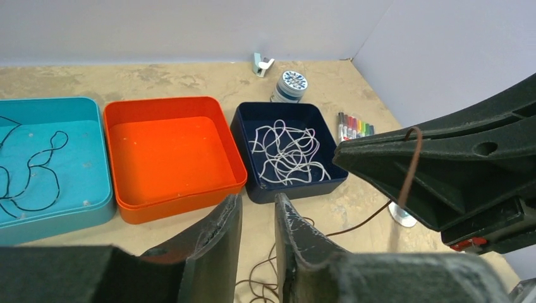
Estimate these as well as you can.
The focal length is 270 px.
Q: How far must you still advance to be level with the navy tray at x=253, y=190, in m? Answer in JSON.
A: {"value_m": 0.178}
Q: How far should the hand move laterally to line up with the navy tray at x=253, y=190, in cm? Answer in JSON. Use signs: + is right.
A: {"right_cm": -2.3}
